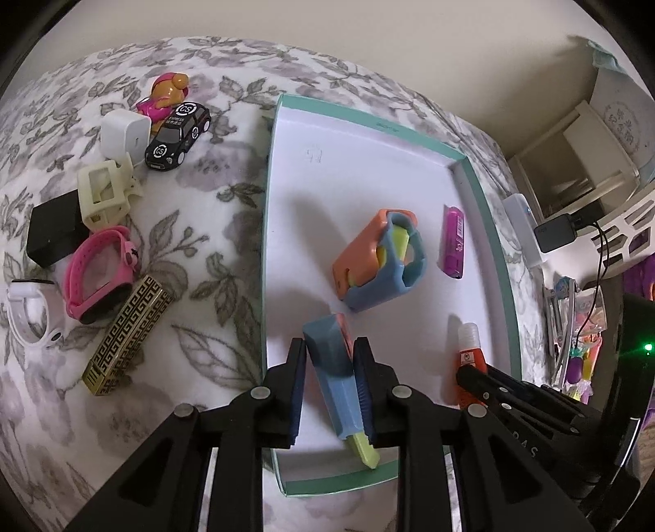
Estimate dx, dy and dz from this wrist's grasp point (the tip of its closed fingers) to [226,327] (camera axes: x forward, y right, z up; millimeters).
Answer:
(10, -60, 7)

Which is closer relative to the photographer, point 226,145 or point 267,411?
point 267,411

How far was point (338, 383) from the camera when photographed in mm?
113

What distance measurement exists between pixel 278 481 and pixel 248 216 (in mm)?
167

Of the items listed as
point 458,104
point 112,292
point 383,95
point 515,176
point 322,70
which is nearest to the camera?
point 112,292

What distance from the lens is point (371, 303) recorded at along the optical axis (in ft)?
0.481

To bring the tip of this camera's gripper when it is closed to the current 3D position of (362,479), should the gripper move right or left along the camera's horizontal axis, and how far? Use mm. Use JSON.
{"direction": "right", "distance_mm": 21}

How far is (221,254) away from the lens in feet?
0.499

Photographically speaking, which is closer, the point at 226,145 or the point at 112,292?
the point at 112,292

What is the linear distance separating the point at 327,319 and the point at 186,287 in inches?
3.53

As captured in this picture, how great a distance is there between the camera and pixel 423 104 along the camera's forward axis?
32.3 cm

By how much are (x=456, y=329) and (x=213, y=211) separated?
21.6 centimetres

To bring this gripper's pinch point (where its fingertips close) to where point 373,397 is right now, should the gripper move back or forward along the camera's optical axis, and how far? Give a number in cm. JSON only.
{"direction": "back", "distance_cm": 5.5}

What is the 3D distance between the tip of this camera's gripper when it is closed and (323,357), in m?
0.019

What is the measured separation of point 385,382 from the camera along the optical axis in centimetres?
8.4

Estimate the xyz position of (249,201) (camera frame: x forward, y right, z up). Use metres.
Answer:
(0.170, -0.056, 0.058)

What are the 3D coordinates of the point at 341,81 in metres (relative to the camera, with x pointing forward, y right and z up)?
(0.262, 0.020, 0.271)

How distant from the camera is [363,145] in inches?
8.85

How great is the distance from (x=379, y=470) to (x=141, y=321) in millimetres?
166

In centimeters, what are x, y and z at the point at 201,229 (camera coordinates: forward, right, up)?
(15.2, -8.4, 3.5)

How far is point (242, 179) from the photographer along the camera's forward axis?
0.565ft

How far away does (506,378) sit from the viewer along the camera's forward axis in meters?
0.150

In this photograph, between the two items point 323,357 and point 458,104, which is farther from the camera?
point 458,104

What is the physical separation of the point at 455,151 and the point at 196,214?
285 millimetres

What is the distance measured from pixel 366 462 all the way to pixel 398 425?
91 millimetres

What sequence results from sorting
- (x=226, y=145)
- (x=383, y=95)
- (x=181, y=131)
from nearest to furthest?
(x=181, y=131)
(x=226, y=145)
(x=383, y=95)

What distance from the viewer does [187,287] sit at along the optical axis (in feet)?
0.455
